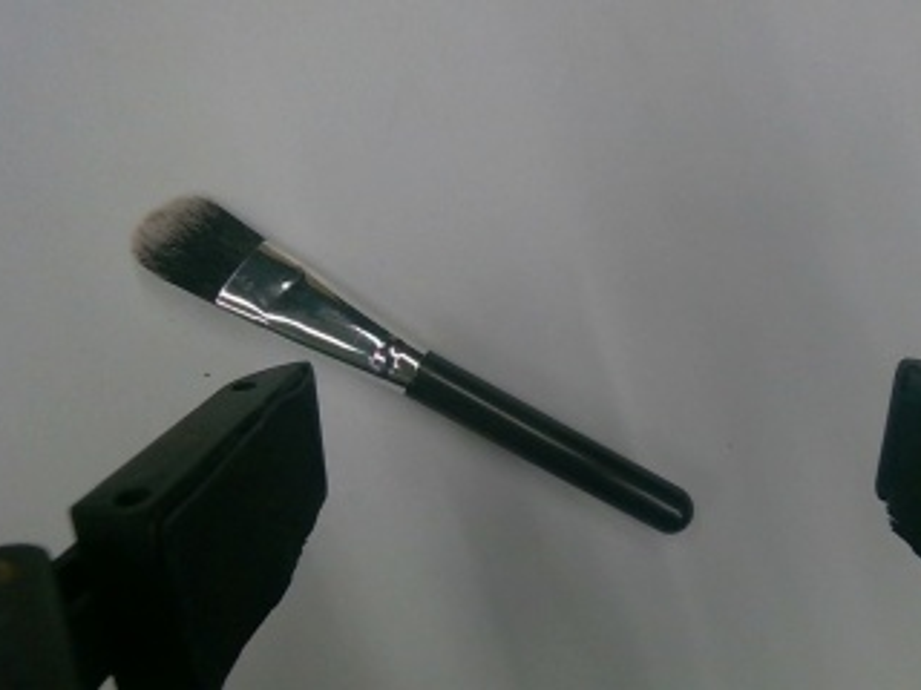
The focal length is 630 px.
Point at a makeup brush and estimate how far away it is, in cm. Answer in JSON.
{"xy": [200, 248], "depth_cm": 13.8}
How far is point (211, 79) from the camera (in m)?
0.14
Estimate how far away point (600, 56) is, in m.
0.15
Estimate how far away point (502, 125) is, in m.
0.15
